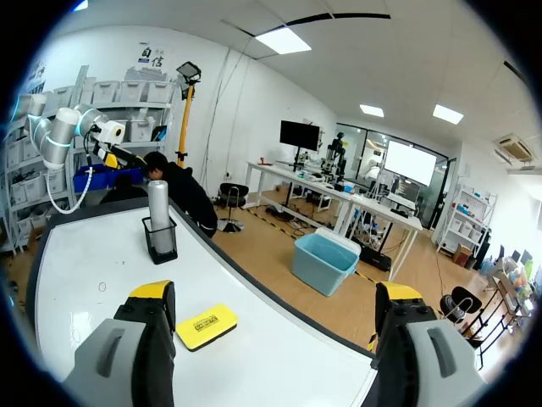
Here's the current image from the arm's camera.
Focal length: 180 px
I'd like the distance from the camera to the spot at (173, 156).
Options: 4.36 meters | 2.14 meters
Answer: 2.14 meters
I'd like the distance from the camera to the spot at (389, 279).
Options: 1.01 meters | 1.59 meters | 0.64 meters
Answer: 1.59 meters
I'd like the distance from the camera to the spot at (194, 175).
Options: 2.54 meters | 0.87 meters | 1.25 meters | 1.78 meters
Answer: 2.54 meters
